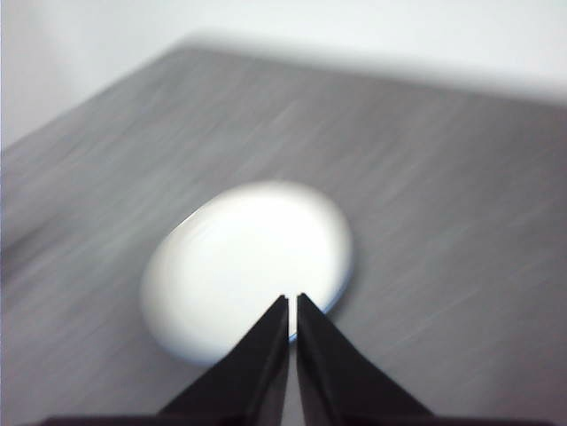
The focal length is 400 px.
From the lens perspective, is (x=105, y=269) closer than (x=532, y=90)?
Yes

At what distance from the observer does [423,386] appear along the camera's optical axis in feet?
1.14

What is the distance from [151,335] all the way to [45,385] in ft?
0.34

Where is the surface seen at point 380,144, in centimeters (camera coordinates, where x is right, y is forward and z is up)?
(14.2, 63.0, 10.6)

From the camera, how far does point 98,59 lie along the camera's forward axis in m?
0.92

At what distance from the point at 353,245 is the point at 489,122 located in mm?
339

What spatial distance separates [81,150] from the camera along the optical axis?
0.70 meters

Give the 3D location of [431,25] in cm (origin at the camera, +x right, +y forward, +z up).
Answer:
(22.2, 63.3, 29.3)

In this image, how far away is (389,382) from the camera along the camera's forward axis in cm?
7.6

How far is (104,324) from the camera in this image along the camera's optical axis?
1.413ft

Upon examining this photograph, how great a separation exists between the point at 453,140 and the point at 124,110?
61.9 cm

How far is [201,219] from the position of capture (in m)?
0.53

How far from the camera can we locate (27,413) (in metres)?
0.37

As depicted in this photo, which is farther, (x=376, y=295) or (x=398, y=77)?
(x=398, y=77)

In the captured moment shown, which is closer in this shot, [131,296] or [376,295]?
[376,295]

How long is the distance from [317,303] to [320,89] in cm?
49.3

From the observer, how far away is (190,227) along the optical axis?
52.0cm
